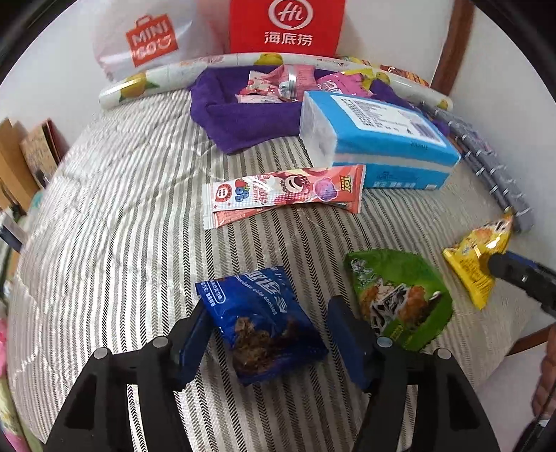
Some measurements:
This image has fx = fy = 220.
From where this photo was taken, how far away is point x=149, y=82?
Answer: 274 millimeters
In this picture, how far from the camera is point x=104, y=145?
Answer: 215 millimeters
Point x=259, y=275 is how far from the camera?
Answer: 113 millimeters
